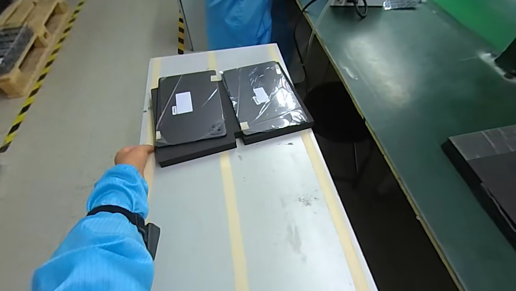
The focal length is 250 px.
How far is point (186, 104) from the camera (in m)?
0.66
